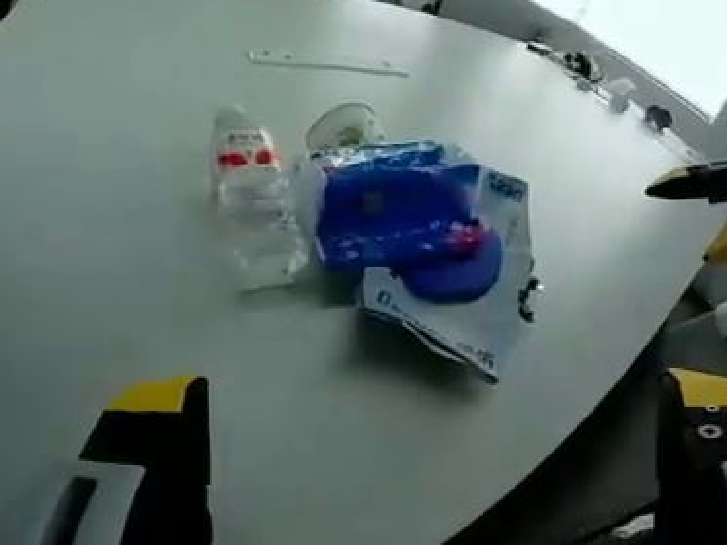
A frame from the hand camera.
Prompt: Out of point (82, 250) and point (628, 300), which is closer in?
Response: Point (82, 250)

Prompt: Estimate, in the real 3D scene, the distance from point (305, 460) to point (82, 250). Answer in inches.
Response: 7.9 inches

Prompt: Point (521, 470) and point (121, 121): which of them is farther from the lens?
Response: Point (121, 121)

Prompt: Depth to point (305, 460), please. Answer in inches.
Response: 8.2 inches

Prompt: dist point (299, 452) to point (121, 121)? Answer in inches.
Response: 13.4 inches

